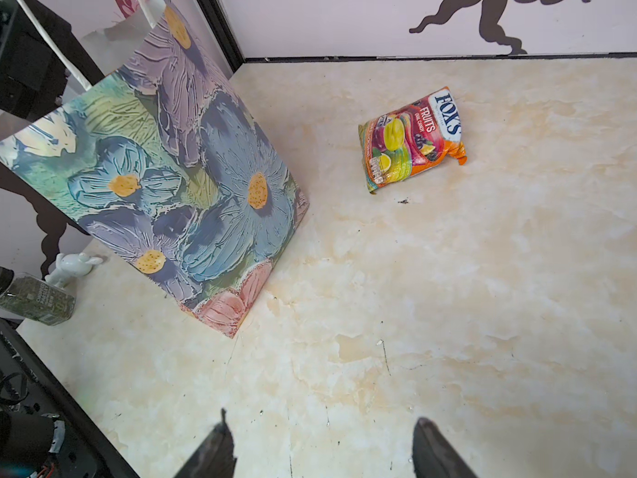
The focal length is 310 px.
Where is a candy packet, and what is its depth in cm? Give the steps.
Location: (412, 138)
Edges: (363, 154), (460, 123)
Apparent size = √((460 - 363)² + (154 - 123)²) = 102 px
Real size ≈ 12.9 cm
Distance = focal length × real size / apparent size = 310 × 12.9 / 102 = 39.2 cm
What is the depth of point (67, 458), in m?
0.359
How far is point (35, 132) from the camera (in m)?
0.186
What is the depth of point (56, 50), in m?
0.200
